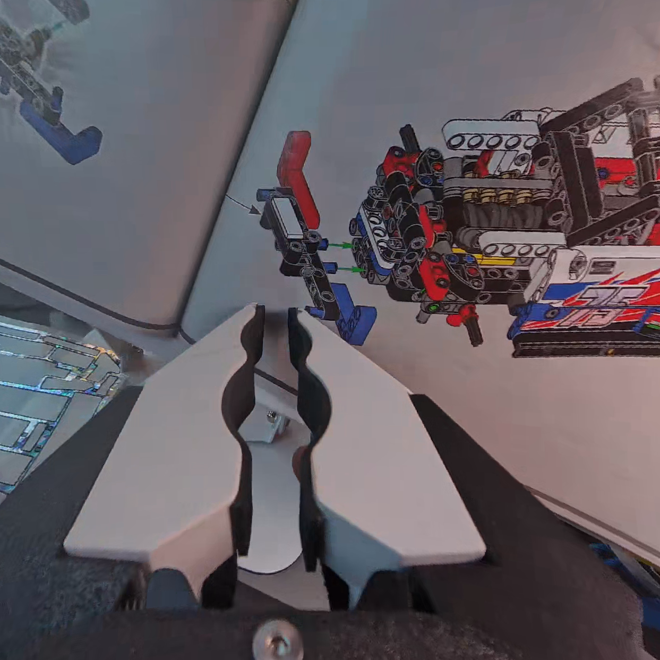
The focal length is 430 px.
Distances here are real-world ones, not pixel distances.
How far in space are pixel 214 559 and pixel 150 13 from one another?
16.3cm

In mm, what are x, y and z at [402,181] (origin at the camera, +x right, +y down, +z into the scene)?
(20, -45, 138)

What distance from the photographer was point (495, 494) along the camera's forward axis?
75mm

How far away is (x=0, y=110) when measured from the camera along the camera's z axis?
0.474 ft

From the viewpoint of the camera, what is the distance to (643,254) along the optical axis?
0.133 metres

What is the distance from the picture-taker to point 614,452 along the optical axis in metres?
0.143

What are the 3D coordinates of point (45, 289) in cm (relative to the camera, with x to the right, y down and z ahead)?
(-11.3, -1.6, 15.7)

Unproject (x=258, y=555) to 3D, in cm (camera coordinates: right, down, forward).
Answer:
(-4.9, 14.7, 26.8)

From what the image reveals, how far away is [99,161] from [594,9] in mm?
155

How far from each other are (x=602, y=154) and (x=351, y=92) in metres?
0.073

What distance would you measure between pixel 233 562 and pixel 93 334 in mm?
231

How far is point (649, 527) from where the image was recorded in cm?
14.6

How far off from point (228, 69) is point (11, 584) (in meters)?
0.154

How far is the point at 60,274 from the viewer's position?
6.13 inches

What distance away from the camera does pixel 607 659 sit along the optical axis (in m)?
0.055

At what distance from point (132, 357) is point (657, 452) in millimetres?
330

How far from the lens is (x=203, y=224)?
0.515 ft

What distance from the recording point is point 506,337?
0.462 ft
